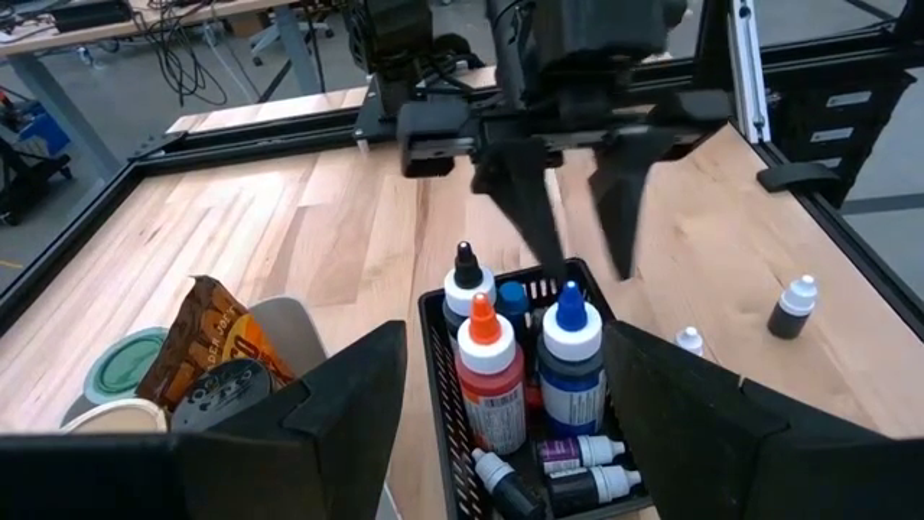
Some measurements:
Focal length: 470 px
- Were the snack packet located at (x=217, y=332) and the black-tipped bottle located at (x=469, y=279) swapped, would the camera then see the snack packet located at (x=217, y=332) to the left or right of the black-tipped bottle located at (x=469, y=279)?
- Right
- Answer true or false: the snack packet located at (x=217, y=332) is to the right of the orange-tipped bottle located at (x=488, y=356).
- False
